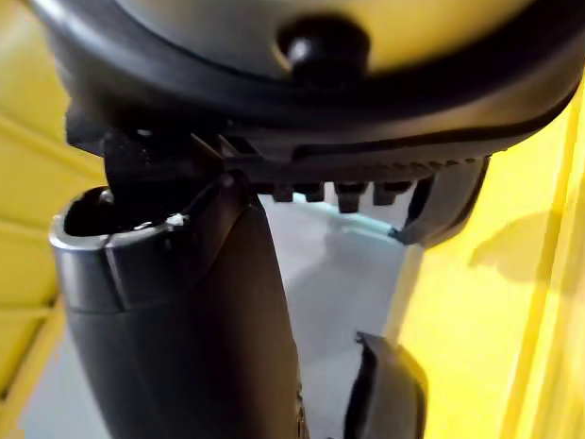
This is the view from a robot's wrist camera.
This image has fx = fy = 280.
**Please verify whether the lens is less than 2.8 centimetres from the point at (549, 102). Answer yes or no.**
no

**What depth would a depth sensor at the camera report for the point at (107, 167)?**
approx. 6.5 centimetres

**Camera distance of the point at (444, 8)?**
approx. 4.6 centimetres

